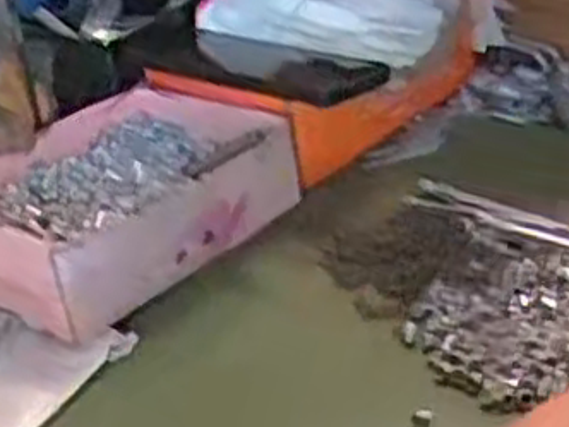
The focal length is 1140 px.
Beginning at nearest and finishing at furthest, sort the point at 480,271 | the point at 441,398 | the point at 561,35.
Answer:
the point at 441,398 → the point at 480,271 → the point at 561,35

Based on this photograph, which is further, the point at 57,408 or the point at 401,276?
the point at 401,276

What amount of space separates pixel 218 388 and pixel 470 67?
0.328 m

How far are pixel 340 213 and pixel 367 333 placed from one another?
4.35 inches

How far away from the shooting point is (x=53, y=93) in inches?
29.97

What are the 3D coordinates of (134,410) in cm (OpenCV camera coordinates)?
(-7.0, 9.3, 54.3)

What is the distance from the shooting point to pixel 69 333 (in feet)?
1.868

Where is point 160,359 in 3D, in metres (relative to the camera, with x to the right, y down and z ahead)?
(-0.061, 0.072, 0.569)

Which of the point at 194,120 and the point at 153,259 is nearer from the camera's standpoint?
the point at 153,259

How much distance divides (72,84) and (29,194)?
4.41 inches

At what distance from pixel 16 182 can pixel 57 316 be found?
13.4 centimetres

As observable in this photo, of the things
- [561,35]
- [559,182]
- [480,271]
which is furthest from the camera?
[561,35]

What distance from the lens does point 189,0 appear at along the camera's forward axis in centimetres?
75.7

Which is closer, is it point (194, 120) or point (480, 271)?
point (480, 271)

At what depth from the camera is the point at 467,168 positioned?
0.692 meters

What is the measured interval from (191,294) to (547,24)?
325 millimetres

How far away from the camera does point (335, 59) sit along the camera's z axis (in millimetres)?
752

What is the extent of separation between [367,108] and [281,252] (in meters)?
0.134

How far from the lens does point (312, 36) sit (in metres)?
0.769

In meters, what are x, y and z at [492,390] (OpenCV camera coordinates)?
(0.094, 0.080, 0.511)

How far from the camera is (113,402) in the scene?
0.544 metres

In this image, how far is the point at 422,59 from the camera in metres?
0.727

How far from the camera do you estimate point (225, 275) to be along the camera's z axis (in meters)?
0.624
